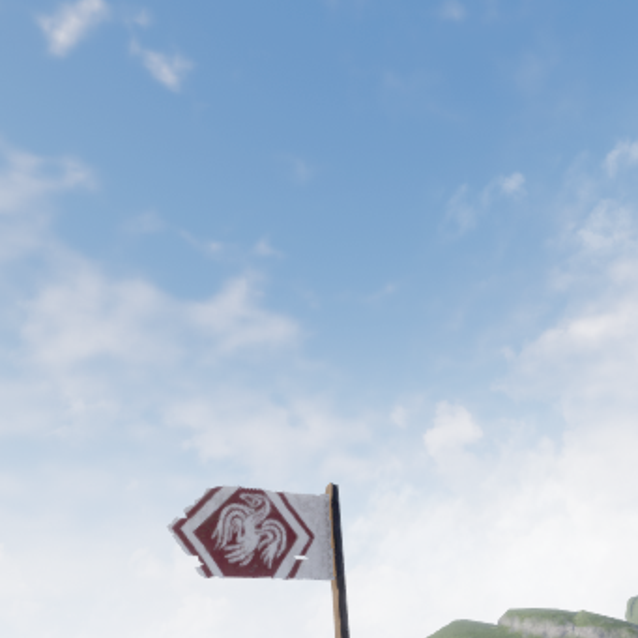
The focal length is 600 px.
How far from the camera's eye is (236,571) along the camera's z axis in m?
9.44

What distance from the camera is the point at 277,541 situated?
10.0 metres

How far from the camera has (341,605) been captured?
990cm

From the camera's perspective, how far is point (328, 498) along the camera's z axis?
35.8ft

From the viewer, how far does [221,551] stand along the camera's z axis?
31.1ft

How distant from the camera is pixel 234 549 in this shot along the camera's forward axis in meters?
9.60

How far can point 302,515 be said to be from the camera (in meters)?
10.5

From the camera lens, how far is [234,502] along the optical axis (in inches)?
394
